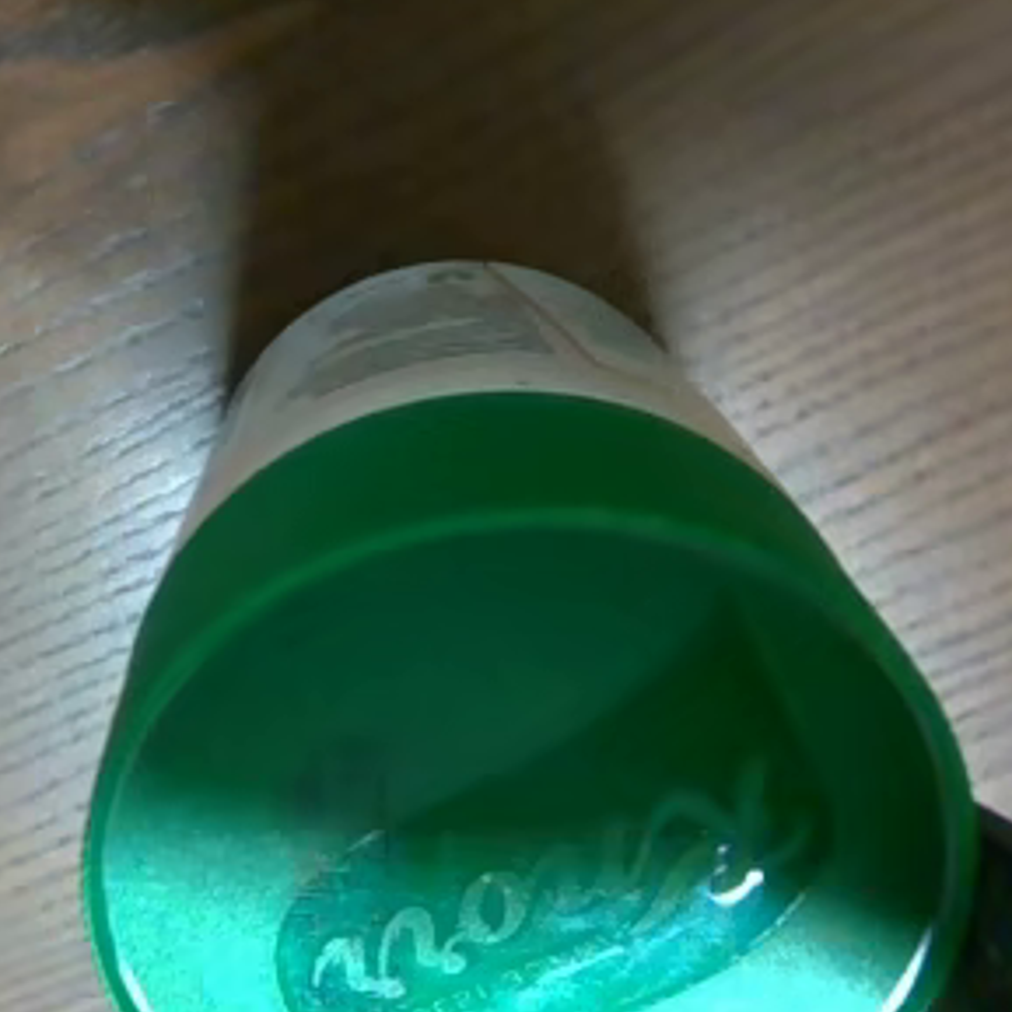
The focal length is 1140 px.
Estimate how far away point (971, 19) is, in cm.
13.7
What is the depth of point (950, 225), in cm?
14.7
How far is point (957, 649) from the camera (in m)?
0.170
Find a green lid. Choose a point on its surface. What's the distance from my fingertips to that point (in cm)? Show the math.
Where the fingertips would meet: at (357, 920), depth ≈ 9.5 cm
Green lid: at (530, 838), depth ≈ 7.9 cm
Ahead = object depth − fingertip depth = 7.9 − 9.5 = -1.6 cm
Right of the fingertips ≈ 1.2 cm
Down from the fingertips ≈ -1.2 cm
Straight-line distance = √(ahead² + right² + down²) = √((-1.6)² + 1.2² + (-1.2)²) = 2.3 cm
